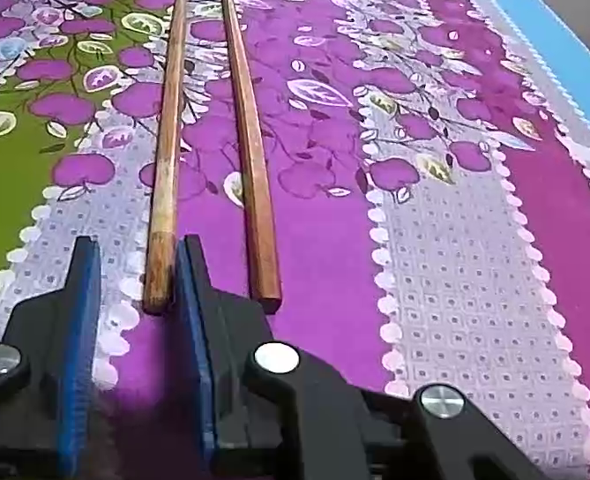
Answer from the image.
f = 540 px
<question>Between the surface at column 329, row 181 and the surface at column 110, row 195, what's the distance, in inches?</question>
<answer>Approx. 3in</answer>
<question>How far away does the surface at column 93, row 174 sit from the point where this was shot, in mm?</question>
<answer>Approx. 155mm</answer>
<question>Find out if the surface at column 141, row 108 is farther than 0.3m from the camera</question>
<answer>No</answer>
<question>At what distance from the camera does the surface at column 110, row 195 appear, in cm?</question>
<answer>Approx. 15cm</answer>
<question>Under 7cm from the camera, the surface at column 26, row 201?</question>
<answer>No</answer>
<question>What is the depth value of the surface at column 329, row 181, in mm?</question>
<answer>Approx. 176mm</answer>
